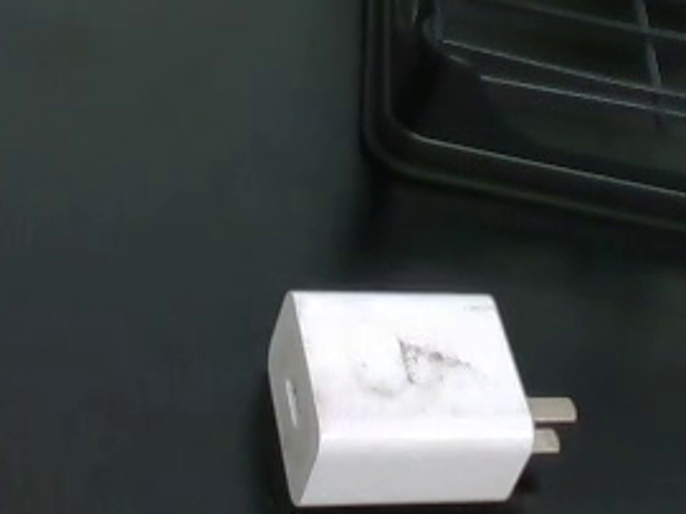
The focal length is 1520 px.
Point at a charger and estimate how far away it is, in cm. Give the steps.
Pixel: (403, 406)
Endpoints: (422, 294), (422, 502)
Apparent size = 502 − 294 = 208 px
True size ≈ 5.0 cm
Depth = focal length × true size ÷ apparent size = 1520 × 5.0 ÷ 208 = 36.5 cm
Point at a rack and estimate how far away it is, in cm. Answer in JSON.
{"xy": [545, 64], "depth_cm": 46.5}
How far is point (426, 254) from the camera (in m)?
0.438
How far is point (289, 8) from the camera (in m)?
0.512
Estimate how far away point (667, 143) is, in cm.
47.1
